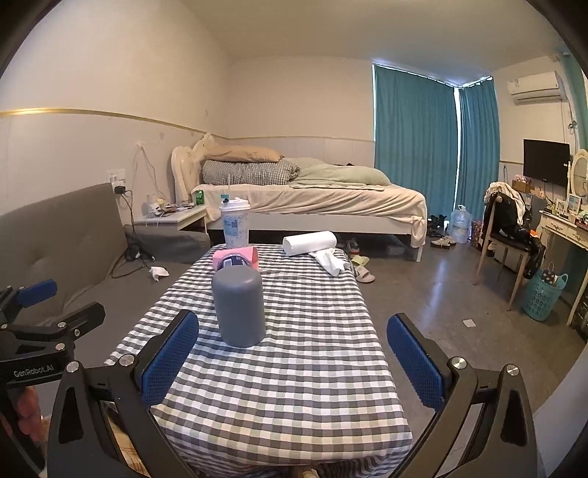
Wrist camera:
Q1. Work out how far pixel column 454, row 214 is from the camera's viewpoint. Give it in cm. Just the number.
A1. 239.9

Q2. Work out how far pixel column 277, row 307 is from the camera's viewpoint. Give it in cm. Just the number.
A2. 39.6

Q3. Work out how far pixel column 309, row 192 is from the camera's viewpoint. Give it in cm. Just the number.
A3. 172.5

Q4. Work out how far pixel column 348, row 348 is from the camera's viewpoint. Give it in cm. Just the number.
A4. 29.3

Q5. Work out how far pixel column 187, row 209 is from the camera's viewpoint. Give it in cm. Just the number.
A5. 149.2

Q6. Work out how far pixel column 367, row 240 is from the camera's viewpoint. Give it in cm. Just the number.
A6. 216.8

